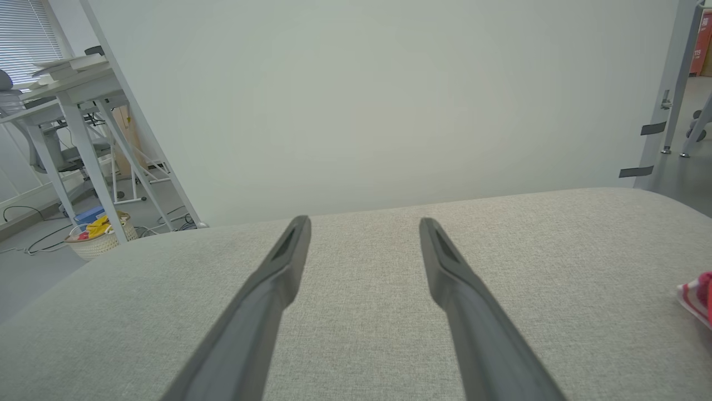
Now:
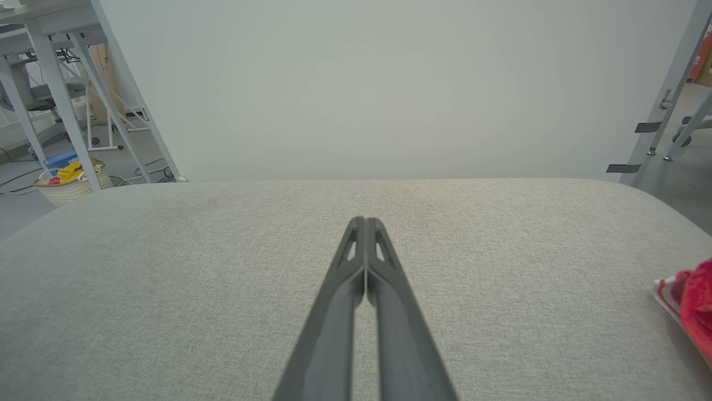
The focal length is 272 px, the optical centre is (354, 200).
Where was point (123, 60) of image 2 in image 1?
[145, 121]
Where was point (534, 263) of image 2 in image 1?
[551, 279]
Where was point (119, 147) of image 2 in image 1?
[142, 198]
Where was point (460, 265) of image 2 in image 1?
hidden
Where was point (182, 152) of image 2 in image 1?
[201, 199]
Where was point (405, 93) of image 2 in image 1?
[405, 123]
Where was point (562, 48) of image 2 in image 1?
[552, 65]
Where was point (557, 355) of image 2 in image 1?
[583, 374]
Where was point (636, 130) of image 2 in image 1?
[642, 133]
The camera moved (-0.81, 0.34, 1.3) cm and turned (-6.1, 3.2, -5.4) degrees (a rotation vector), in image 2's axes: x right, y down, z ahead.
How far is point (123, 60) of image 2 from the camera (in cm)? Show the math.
Same point in image 1: (145, 121)
Lens distortion: too large to triangulate
Depth by eye ~ 65.4 cm
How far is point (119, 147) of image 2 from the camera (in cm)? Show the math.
Same point in image 1: (142, 198)
Lens distortion: too large to triangulate
Depth by eye ~ 219.0 cm
